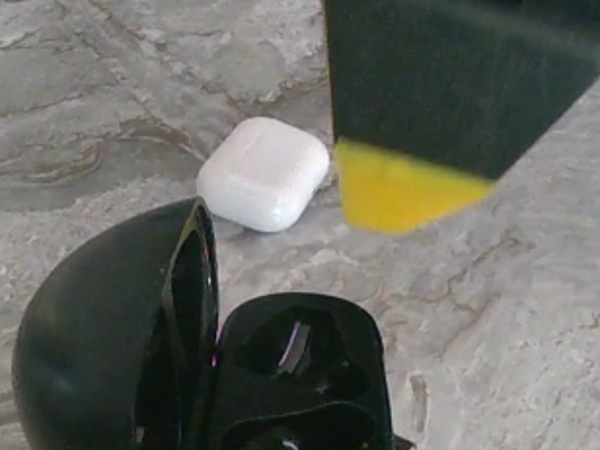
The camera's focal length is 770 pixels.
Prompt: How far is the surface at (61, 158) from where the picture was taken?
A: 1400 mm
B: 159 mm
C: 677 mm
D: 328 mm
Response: D: 328 mm

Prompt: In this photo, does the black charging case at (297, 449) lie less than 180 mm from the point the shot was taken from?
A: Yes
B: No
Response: A: Yes

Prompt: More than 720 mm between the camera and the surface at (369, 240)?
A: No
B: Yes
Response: A: No

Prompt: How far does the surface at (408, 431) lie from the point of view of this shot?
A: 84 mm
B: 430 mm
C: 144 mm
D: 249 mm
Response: D: 249 mm

